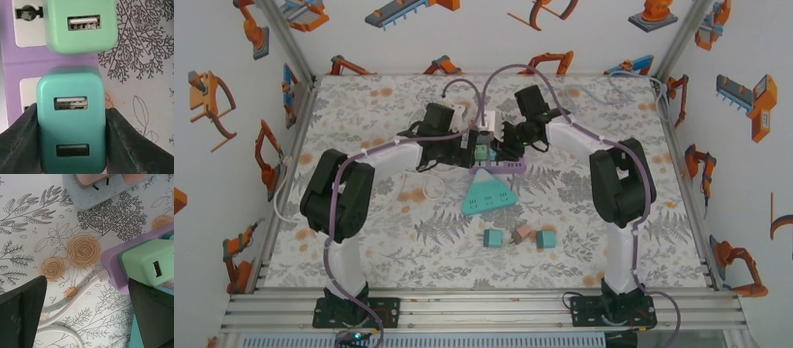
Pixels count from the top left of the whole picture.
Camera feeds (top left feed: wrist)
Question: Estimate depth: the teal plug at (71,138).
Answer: 12.3 centimetres

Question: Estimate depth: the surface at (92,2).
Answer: 11.8 centimetres

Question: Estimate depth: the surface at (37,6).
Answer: 16.0 centimetres

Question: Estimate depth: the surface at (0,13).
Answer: 15.8 centimetres

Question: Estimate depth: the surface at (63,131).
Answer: 12.3 centimetres

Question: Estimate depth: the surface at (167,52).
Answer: 20.4 centimetres

